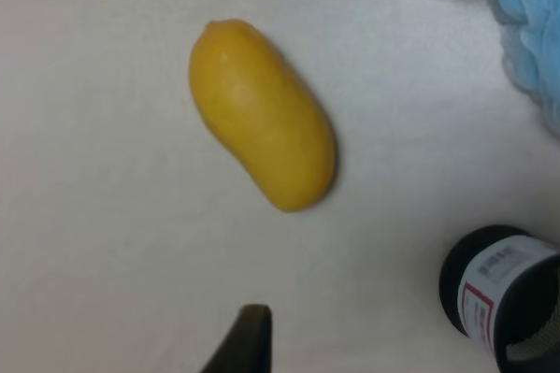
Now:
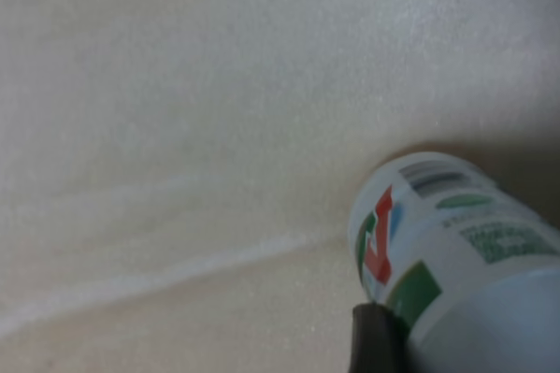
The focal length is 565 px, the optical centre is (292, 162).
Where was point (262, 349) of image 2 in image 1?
[327, 12]
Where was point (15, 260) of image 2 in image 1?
out of view
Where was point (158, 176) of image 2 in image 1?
out of view
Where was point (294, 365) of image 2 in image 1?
[344, 27]
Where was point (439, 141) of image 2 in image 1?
out of view
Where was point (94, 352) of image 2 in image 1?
out of view
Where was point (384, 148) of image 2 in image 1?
out of view
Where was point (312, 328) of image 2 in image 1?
[358, 5]
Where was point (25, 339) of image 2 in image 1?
out of view
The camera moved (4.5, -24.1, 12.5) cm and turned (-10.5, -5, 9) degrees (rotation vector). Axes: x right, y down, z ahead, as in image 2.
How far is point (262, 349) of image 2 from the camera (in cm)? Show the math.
In image 1: (327, 12)
Lens distortion: small
With the camera's turn undone = (327, 12) rotated by (10.5, 5, -9) degrees = (347, -115)
Disparity in y = -115 - 349 = -464 px
Pixels from centre = -115 - 162 = -277 px
Depth = (focal length * move down - pixels from centre * move ahead) / disparity = (565 * (-24.1) - (-277) * 12.5) / (-464) = (-13616.5 - (-3462.5)) / (-464) = -10154 / (-464) = 21.9 cm
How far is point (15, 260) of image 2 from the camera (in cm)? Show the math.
In image 1: out of view, so can't triangulate
Estimated depth ≈ 20.6 cm
